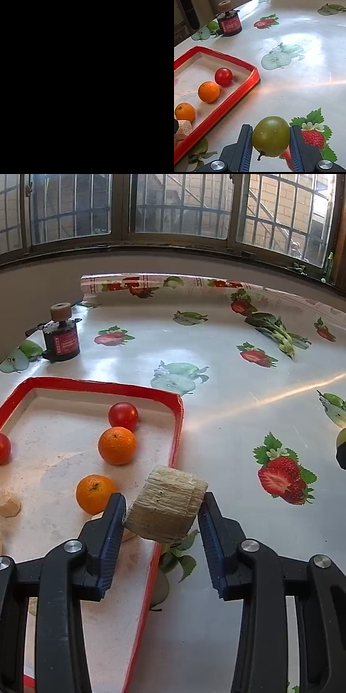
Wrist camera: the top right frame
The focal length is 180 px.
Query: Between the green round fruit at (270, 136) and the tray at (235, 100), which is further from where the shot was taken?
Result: The tray.
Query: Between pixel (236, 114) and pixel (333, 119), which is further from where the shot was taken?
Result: Pixel (236, 114).
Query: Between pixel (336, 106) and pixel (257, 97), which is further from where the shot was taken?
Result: Pixel (257, 97).
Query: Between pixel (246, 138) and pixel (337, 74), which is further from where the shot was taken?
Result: Pixel (337, 74).
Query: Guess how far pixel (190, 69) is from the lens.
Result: 40.2 centimetres.
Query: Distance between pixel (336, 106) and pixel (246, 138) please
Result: 18.2 centimetres.
